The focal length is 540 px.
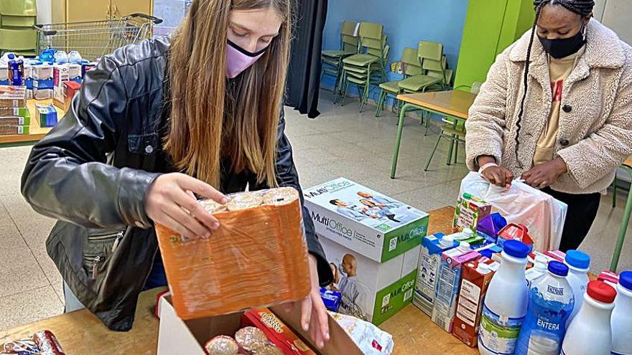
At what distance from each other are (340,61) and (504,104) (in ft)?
19.4

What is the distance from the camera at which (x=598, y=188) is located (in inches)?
71.8

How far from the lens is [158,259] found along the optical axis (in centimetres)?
123

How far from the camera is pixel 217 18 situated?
0.97 m

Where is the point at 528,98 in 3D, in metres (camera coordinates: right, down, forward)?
(0.71, -0.26, 1.80)

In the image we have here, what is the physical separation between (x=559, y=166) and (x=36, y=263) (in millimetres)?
2446

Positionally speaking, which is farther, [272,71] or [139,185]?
[272,71]

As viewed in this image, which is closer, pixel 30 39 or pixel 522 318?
pixel 522 318

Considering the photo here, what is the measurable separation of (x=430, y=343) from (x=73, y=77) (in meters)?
2.77

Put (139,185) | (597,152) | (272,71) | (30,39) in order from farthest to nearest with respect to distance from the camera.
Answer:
1. (30,39)
2. (597,152)
3. (272,71)
4. (139,185)

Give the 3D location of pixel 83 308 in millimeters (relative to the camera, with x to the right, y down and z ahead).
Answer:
(-486, 275, 1138)

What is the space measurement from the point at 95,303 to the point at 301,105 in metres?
5.64

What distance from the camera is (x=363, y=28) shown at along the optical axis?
23.9ft

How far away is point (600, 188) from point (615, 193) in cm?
321

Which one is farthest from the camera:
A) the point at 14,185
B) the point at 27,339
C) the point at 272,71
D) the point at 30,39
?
the point at 30,39

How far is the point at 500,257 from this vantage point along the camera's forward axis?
1195 mm

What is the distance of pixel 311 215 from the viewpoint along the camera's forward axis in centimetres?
133

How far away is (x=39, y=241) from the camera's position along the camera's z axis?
294 cm

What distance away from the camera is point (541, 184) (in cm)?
175

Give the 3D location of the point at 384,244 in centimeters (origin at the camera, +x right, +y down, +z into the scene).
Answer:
(15, 15, 118)

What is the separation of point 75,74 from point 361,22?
5.00m

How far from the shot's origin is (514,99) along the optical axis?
1824mm

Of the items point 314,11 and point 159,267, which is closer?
point 159,267
